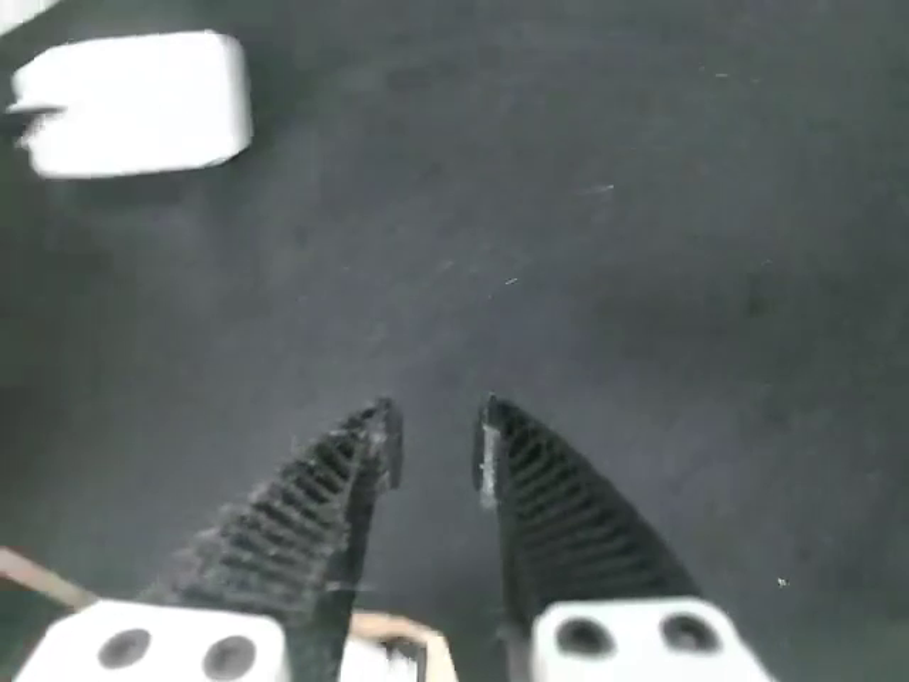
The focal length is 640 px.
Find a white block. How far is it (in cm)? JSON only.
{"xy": [135, 103], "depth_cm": 18.3}
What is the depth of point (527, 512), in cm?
10.0
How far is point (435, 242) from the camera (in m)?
0.20
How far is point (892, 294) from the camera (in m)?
0.20
